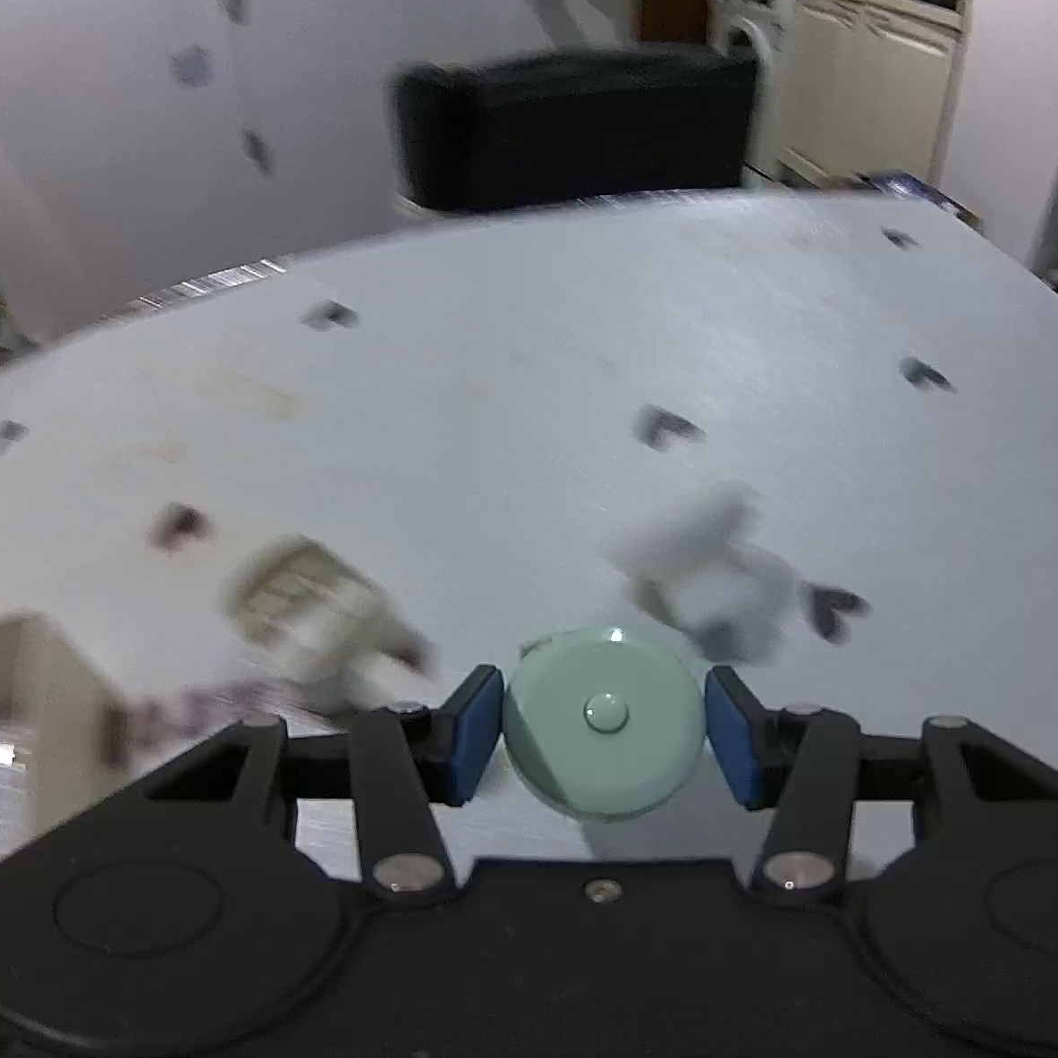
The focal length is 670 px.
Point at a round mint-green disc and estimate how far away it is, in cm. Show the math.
Pixel: (602, 708)
Edge pixels: (504, 723), (702, 723)
Size in the image = 702 - 504 = 198 px
True size: about 3.8 cm
Distance = focal length * true size / size in the image = 670 * 3.8 / 198 = 12.9 cm
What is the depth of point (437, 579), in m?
0.247
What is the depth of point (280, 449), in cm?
29.4
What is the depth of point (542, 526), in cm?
26.5
